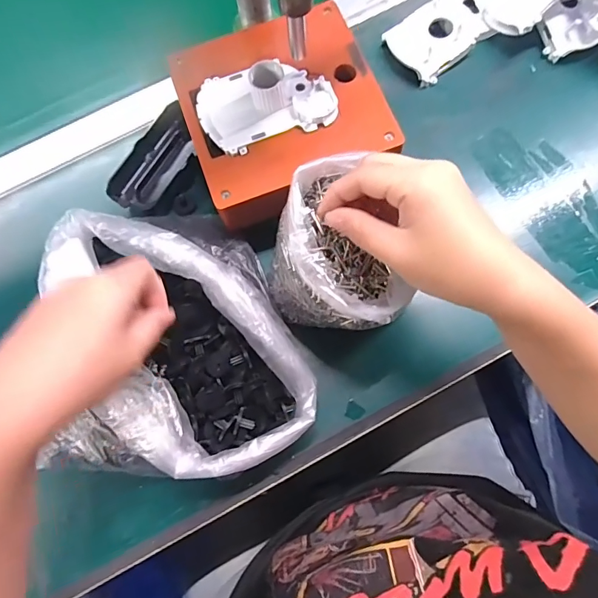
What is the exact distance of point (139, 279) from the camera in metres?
0.255

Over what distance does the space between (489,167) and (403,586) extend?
0.338 metres

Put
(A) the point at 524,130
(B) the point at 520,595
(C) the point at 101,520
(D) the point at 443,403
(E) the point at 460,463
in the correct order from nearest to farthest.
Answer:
(B) the point at 520,595, (C) the point at 101,520, (A) the point at 524,130, (E) the point at 460,463, (D) the point at 443,403

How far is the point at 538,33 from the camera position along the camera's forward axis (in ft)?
1.357

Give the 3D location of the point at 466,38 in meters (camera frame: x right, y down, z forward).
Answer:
(0.157, -0.244, 0.409)

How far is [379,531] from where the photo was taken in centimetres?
34.9

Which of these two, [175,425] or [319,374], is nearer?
[175,425]

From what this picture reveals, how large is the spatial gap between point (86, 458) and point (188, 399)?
88 millimetres

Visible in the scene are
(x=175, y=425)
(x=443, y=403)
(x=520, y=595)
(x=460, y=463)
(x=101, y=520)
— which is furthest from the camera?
(x=443, y=403)

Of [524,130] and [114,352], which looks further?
[524,130]

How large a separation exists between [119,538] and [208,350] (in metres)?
0.159

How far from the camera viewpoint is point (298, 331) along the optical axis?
13.74 inches

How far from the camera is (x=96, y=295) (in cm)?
22.7

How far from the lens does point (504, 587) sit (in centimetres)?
20.1

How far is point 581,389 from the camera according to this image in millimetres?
266

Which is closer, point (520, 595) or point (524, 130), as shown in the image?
point (520, 595)

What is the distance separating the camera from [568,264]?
36.7 centimetres

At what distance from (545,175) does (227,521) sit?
0.575m

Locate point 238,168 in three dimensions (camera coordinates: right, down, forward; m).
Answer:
(-0.046, -0.099, 0.331)

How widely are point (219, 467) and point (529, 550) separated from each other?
18.2cm

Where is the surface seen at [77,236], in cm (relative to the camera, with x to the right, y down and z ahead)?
(-16.1, -4.6, 31.7)

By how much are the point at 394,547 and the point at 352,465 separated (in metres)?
0.371

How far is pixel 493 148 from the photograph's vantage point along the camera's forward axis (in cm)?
40.1
